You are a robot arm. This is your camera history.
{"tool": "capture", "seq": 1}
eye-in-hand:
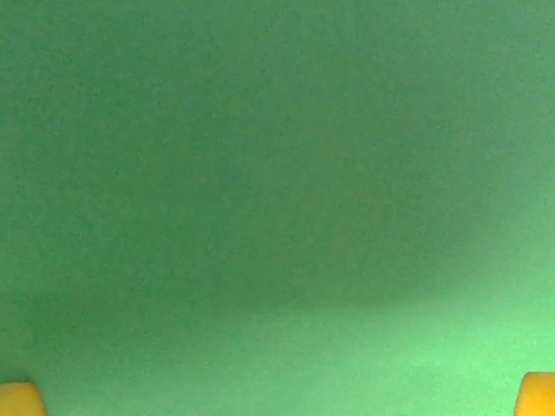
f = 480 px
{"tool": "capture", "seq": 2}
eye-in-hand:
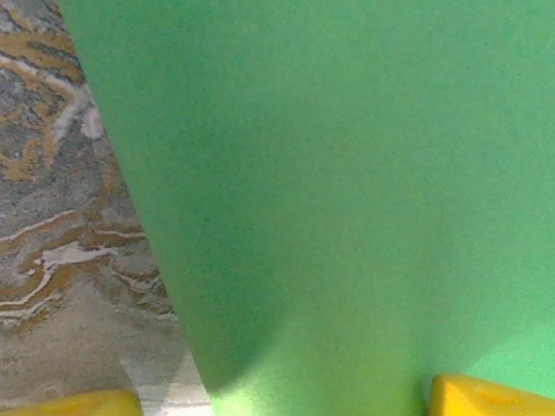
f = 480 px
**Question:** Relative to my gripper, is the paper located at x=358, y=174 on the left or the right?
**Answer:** Right

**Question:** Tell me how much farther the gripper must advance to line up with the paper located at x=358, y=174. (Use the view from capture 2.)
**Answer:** Around 0.4 inches

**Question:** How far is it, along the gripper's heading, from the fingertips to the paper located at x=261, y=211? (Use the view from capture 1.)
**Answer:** Around 0.7 inches

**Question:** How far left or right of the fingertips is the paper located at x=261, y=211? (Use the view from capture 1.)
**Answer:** 0.1 inches to the left

